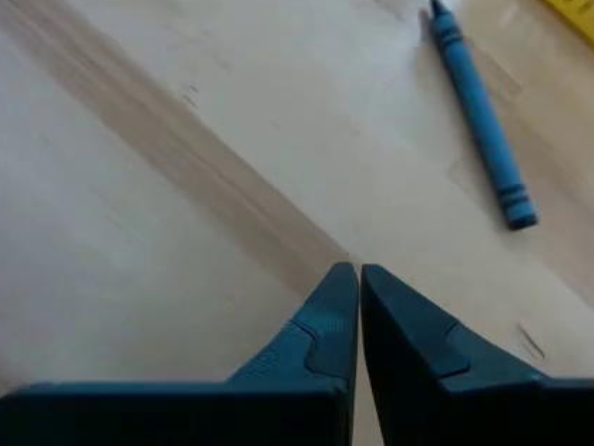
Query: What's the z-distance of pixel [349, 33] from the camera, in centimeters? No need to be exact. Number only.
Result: 16
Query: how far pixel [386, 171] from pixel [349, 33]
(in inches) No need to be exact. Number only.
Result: 2
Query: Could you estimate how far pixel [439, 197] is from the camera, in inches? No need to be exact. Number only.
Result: 6
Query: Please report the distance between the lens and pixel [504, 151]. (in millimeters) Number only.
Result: 154
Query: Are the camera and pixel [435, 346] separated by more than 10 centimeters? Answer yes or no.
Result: no
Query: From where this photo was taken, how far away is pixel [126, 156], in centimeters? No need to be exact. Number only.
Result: 13
